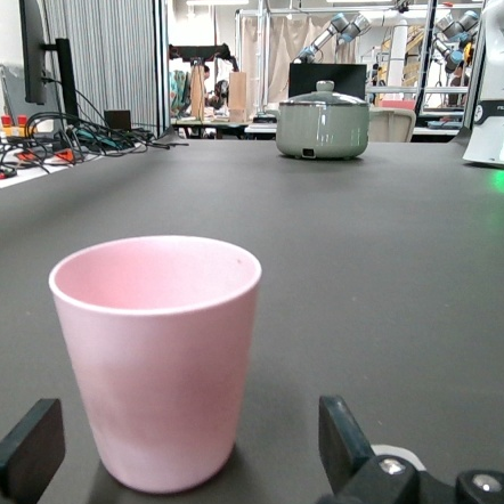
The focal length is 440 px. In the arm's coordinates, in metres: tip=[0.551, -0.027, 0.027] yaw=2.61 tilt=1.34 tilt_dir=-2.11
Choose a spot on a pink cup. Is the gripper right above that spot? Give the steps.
Pink cup: at (163, 375)
Spot straight below the gripper: (196, 475)
Gap right in the picture ≈ -0.007 m
Gap up in the picture ≈ -0.019 m, after correcting for the viewing angle (in raw pixels, the point is above the landing spot)
Picture right, in the arm's axes = (cos(yaw), sin(yaw)) = (cos(2.61), sin(2.61)) = (-0.862, 0.507)
Picture up, in the arm's axes = (-sin(yaw), cos(yaw)) = (-0.507, -0.862)
Move = gap right × picture right + gap up × picture up = -0.007 × (-0.862, 0.507) + (-0.019) × (-0.507, -0.862) = (0.016, 0.013) m
New position = tip + move = (0.551, -0.027) + (0.016, 0.013) = (0.567, -0.014) m
Length of the move = √(0.016² + 0.013²) = 0.021 m
Lined up (within 0.02 m)? 0.021 ≥ 0.02, so no
